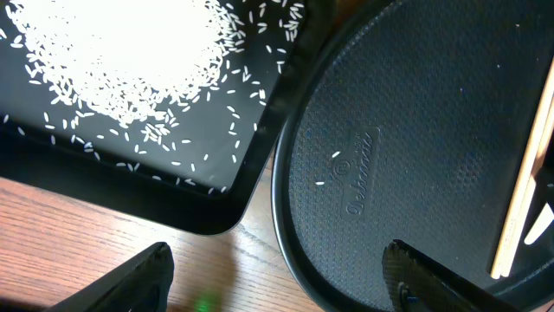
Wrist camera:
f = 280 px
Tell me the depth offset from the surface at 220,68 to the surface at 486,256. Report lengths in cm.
Roughly 8.8 cm.
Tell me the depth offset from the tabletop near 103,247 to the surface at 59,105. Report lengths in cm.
Roughly -4.5 cm.
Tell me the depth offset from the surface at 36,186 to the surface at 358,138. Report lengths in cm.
Roughly 5.4 cm.
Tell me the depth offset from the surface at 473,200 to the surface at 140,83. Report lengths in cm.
Roughly -6.6 cm.
